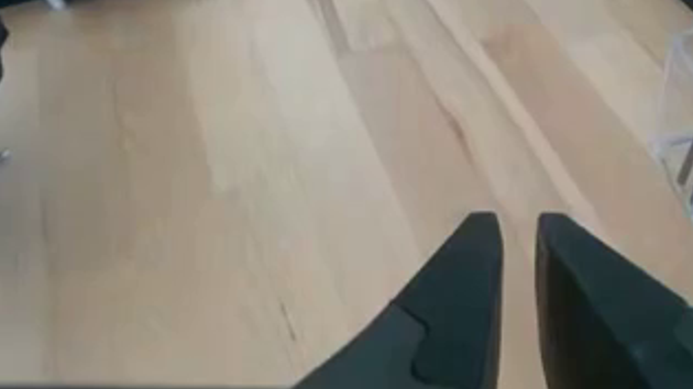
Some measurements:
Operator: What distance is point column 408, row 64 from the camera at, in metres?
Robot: 0.50 m
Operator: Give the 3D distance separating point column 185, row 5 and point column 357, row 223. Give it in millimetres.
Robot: 273 mm
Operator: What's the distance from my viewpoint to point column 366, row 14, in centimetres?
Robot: 54 cm
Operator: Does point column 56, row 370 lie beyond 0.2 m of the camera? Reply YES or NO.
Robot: YES
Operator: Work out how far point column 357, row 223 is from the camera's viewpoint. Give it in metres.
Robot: 0.41 m
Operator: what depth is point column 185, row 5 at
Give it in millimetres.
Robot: 582 mm
